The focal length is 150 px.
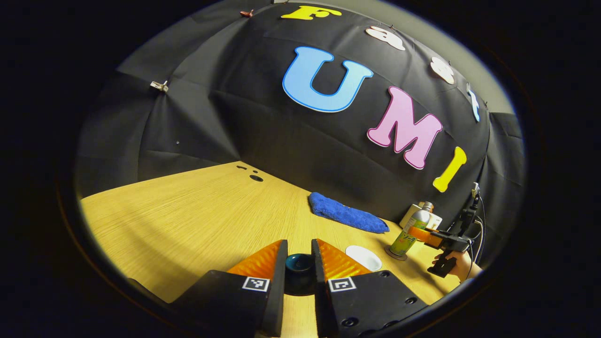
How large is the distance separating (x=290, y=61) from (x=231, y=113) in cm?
34.9

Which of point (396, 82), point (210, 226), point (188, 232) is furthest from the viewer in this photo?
point (396, 82)

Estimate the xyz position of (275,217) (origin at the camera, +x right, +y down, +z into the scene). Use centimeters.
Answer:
(-5.6, 11.1, 32.1)

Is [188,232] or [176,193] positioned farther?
[176,193]

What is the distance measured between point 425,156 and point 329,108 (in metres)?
0.51

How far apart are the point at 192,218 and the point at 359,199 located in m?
0.64

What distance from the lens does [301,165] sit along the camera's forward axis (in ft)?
2.00

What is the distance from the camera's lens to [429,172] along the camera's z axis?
543 mm

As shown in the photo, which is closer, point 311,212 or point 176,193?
point 176,193

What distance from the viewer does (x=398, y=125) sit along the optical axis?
1.634ft

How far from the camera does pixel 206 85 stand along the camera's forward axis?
43.0cm

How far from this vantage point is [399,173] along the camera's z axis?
1.886 ft

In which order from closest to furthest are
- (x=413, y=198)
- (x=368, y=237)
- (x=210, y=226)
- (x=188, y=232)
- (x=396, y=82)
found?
(x=188, y=232) < (x=210, y=226) < (x=368, y=237) < (x=396, y=82) < (x=413, y=198)

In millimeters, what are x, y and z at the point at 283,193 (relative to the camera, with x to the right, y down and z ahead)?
(-56, 76, 510)

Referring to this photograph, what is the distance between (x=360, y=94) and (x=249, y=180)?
22.35 inches

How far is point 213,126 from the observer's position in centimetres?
52.7

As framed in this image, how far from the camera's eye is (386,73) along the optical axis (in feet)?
1.44

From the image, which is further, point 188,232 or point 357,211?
point 357,211

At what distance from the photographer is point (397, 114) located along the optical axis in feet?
1.59

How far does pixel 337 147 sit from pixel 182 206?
543 millimetres

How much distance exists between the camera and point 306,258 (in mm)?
112

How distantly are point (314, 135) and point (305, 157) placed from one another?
0.11 m

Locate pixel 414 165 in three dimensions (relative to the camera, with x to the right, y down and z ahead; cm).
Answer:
(52.6, -4.3, 54.3)
